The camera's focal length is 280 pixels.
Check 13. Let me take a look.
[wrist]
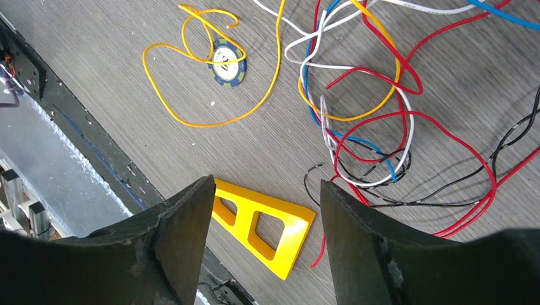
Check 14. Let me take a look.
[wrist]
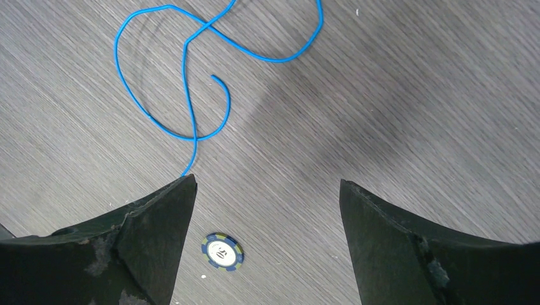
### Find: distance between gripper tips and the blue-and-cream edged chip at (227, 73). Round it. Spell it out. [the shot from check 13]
twelve centimetres

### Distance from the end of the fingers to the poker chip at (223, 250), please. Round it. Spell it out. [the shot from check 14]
twelve centimetres

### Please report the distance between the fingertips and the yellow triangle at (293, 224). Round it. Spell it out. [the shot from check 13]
eleven centimetres

